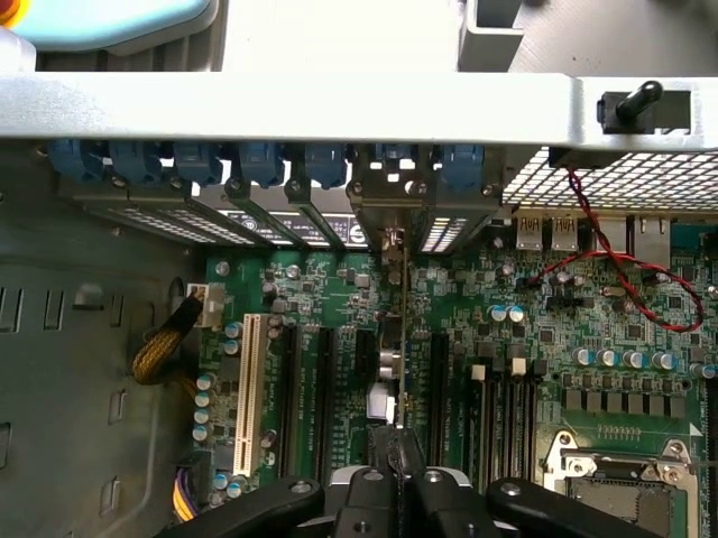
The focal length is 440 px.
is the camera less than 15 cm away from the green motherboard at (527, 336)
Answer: no
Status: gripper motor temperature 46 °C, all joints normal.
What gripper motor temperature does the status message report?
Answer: The status message reports a gripper motor temperature of 46 °C.
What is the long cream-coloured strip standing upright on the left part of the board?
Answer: An expansion slot
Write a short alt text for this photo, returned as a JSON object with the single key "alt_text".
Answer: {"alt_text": "Robot gripper reaching into an open computer case with expansion slots and a circuit board"}
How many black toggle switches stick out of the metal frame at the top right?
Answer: One
